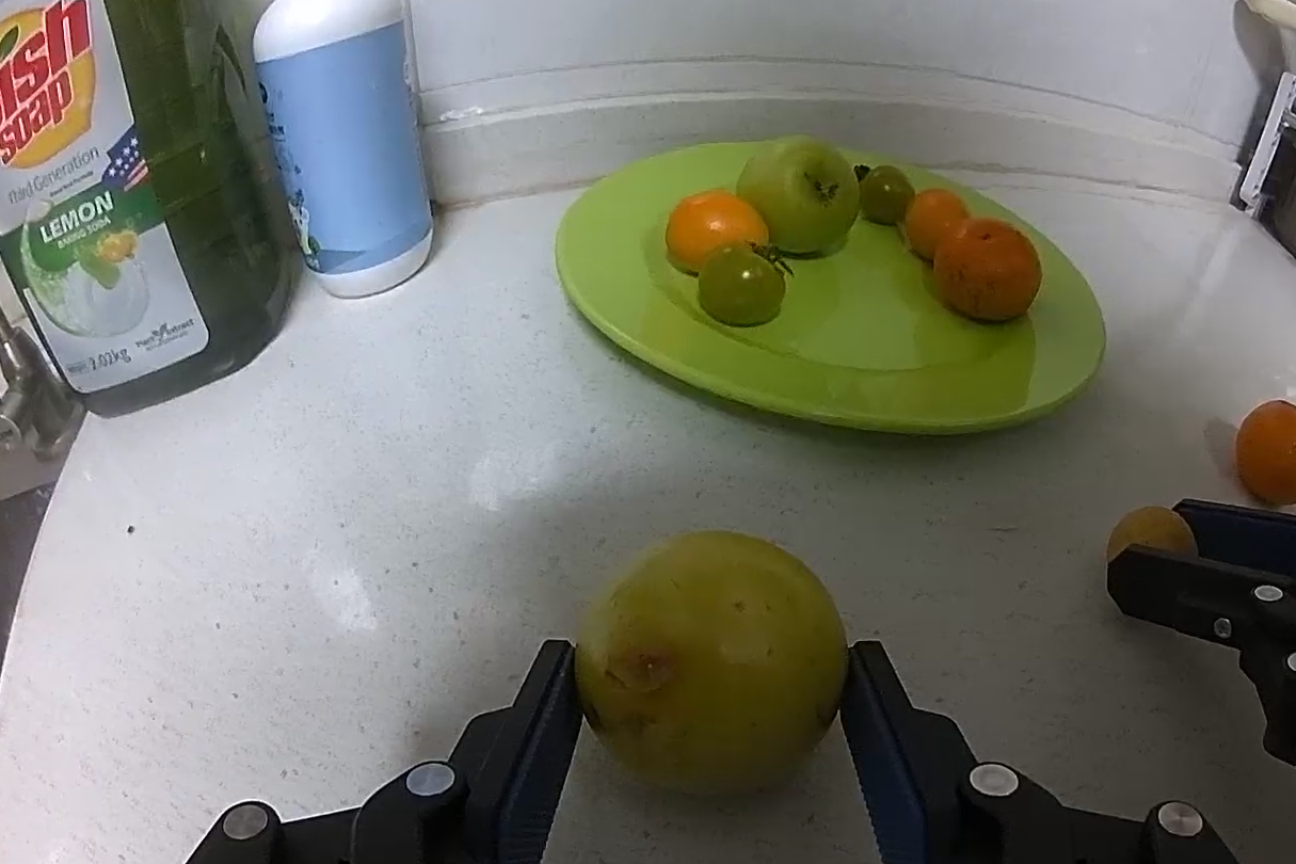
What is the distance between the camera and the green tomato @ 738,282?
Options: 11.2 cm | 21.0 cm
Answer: 21.0 cm
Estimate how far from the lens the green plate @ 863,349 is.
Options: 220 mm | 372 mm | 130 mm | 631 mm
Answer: 220 mm
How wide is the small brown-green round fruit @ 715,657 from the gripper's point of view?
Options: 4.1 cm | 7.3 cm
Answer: 4.1 cm
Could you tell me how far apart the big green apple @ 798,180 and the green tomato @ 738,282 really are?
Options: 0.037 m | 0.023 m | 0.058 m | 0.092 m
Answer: 0.058 m
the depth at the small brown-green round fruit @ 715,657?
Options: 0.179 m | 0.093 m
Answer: 0.093 m
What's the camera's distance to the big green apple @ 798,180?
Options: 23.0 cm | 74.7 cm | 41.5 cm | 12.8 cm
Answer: 23.0 cm
